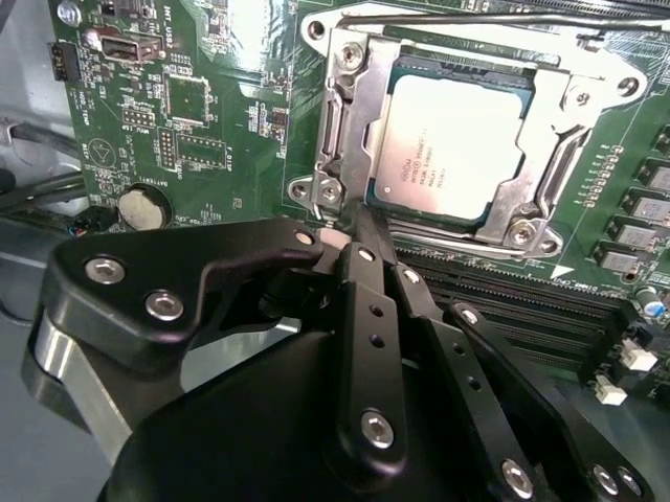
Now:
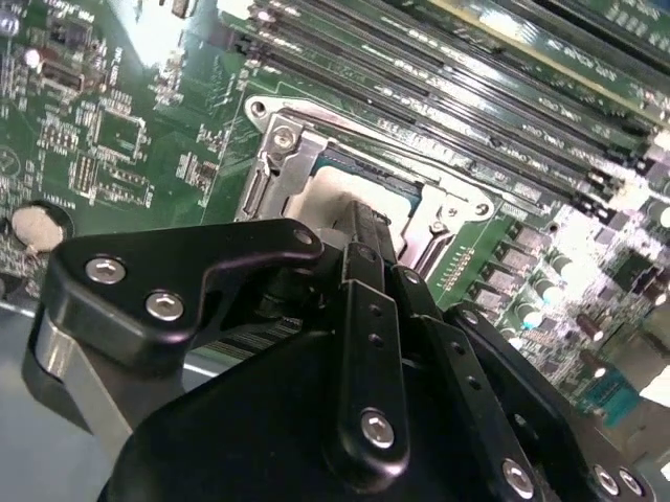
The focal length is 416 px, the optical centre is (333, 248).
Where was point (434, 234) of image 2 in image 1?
[561, 136]
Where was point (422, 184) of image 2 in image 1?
[534, 71]
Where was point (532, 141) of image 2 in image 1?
out of view
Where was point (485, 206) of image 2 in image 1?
[632, 81]
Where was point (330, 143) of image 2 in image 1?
[404, 48]
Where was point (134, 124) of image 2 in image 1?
[199, 85]
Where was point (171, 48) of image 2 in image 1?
out of view
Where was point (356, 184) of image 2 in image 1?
[445, 91]
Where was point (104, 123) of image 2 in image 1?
[172, 92]
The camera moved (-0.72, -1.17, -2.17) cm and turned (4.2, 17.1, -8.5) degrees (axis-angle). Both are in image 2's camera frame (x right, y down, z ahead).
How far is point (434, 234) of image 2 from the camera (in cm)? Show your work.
Same point in image 1: (561, 136)
Lens distortion: small
With the camera's turn undone = (561, 136) rotated by (-4.2, -17.1, 8.5) degrees = (427, 200)
Shift in y = 200 − 234 = -34 px
Pixels from centre = 200 − 248 = -48 px
Depth = (focal length × move down − pixels from centre × move ahead) ÷ shift = (416 × (-1.17) − (-48) × (-2.17)) ÷ (-34) = (-486.72 − 104.16) ÷ (-34) = -590.88 ÷ (-34) = 17.4 cm
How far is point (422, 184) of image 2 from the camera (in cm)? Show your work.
Same point in image 1: (534, 71)
Lens distortion: small
With the camera's turn undone = (534, 71) rotated by (-4.2, -17.1, 8.5) degrees = (412, 140)
Shift in y = 140 − 184 = -44 px
Pixels from centre = 140 − 248 = -108 px
Depth = (focal length × move down − pixels from centre × move ahead) ÷ shift = (416 × (-1.17) − (-108) × (-2.17)) ÷ (-44) = (-486.72 − 234.36) ÷ (-44) = -721.08 ÷ (-44) = 16.4 cm
